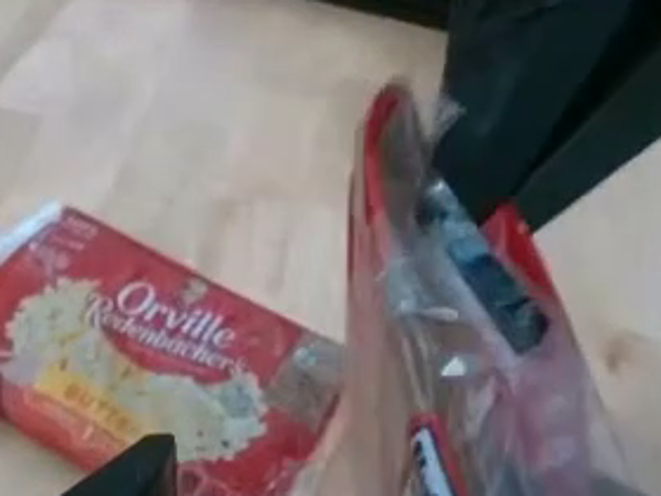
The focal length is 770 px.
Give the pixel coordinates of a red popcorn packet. (121,367)
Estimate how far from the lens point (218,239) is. 37.1 centimeters
